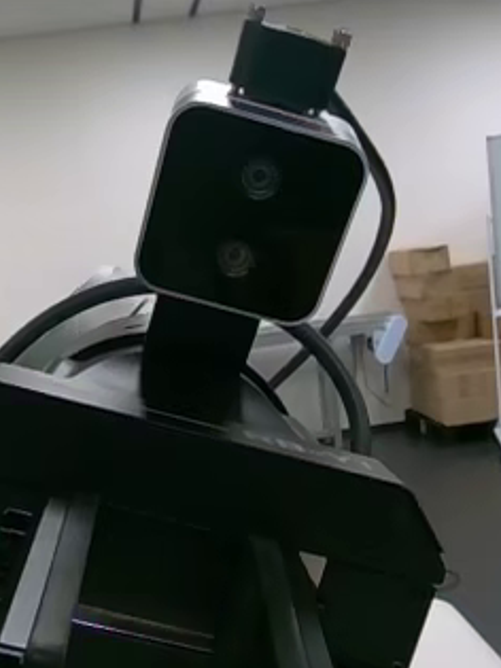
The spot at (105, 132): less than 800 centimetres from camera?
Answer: yes
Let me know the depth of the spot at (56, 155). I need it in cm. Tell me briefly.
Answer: Maybe 479 centimetres.
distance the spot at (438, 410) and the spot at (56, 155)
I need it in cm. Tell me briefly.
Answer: ~257 centimetres
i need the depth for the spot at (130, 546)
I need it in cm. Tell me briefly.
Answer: 17 centimetres.
